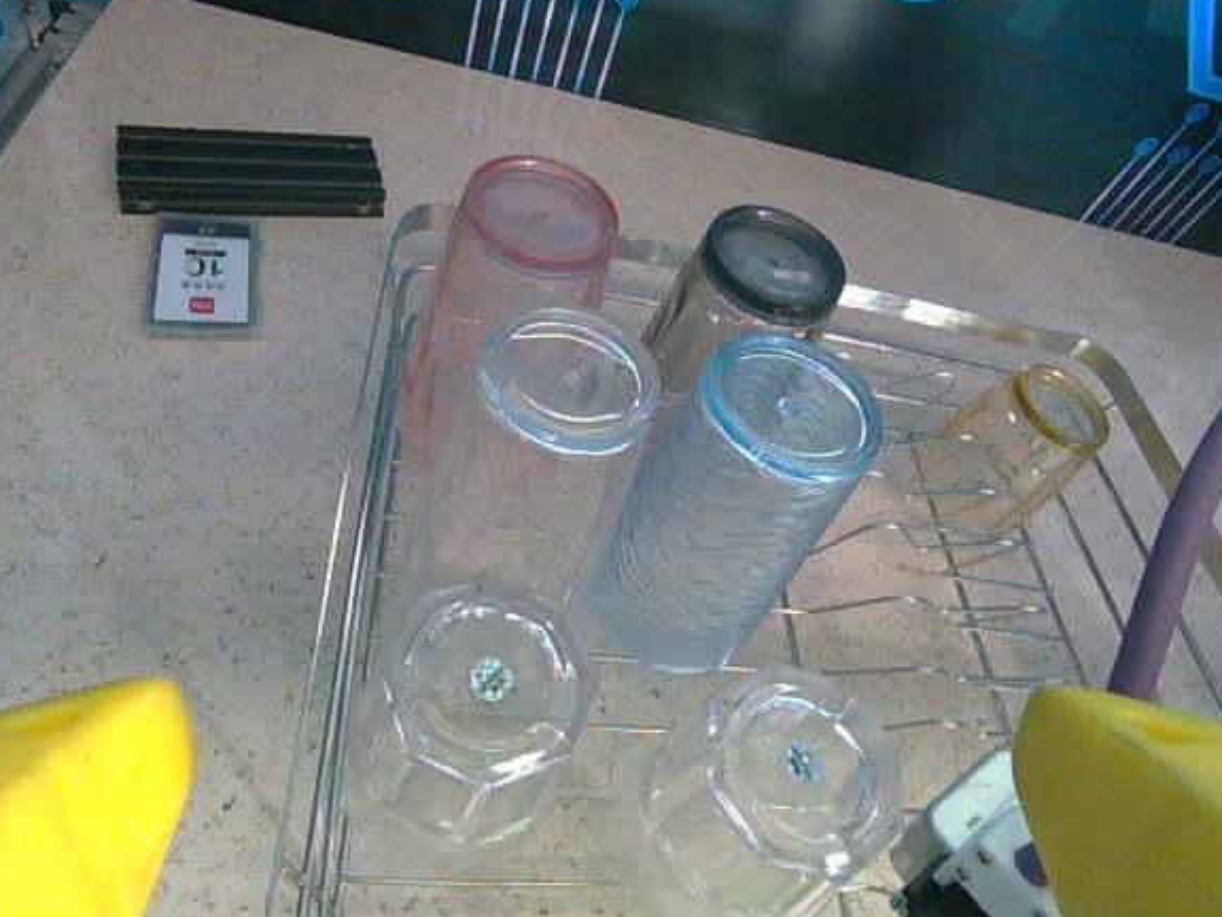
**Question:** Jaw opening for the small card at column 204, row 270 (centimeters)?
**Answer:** 4.9 centimetres.

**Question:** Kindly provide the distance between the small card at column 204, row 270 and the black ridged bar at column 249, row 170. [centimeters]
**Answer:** 8.5 centimetres.

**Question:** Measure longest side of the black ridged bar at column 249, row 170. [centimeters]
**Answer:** 15.0 centimetres.

